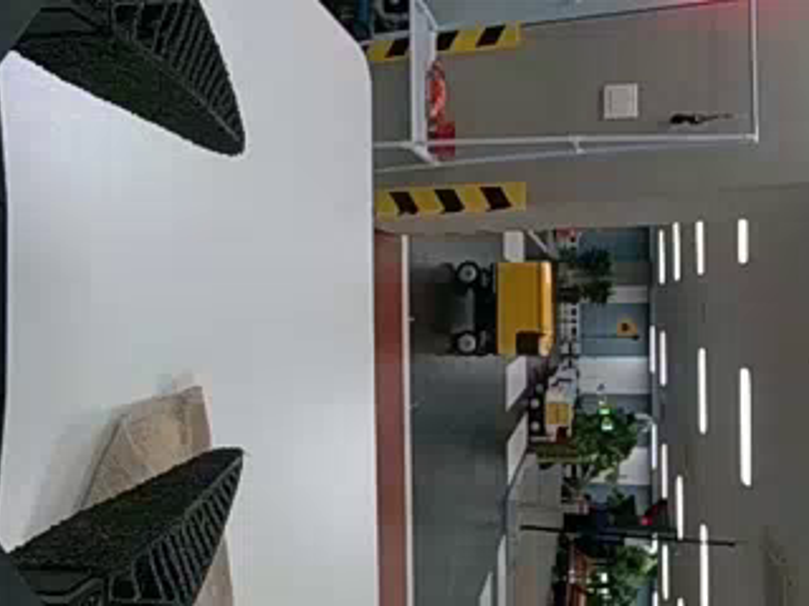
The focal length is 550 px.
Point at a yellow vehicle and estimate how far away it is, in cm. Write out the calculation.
Pixel: (511, 286)
Opposite edges: (503, 263), (503, 354)
Size in the image = 354 - 263 = 91 px
Physical size ~ 69.4 cm
Depth = focal length * physical size / size in the image = 550 * 69.4 / 91 = 419.5 cm
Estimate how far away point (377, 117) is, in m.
2.228
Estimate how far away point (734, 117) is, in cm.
189.8
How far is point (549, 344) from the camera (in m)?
4.272
